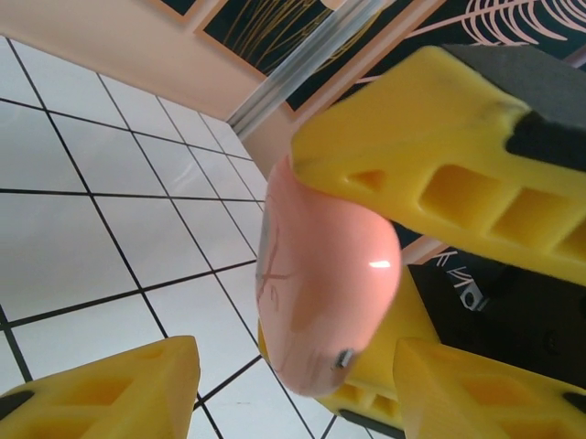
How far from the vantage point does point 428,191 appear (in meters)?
0.062

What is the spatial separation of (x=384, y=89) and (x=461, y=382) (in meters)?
0.058

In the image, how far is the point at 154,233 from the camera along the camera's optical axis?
35.3 cm

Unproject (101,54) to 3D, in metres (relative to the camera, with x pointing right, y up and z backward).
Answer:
(-0.249, 0.219, -0.470)

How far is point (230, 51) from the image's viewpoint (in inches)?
23.92

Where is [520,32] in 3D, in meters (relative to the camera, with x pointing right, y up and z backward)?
(0.373, 0.308, -0.583)

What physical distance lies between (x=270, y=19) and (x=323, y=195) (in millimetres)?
627

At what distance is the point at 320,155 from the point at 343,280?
0.073 ft

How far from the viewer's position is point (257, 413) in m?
0.312

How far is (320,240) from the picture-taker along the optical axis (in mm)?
66

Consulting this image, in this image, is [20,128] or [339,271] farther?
[20,128]

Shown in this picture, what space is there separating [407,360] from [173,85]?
612 mm

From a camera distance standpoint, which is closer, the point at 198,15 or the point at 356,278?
the point at 356,278

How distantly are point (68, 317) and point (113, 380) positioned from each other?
20.3 cm

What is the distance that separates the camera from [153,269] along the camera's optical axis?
322 millimetres

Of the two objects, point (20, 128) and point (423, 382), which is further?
point (20, 128)

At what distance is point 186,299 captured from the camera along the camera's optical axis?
332 mm

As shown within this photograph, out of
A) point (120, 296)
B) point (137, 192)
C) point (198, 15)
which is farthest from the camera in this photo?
point (198, 15)

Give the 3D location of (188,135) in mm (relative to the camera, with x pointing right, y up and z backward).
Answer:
(-155, 129, -544)

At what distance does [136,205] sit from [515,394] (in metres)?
0.354

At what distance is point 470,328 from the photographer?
5.12 inches

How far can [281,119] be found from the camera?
759mm

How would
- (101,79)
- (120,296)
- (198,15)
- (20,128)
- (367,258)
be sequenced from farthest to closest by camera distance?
(198,15) → (101,79) → (20,128) → (120,296) → (367,258)
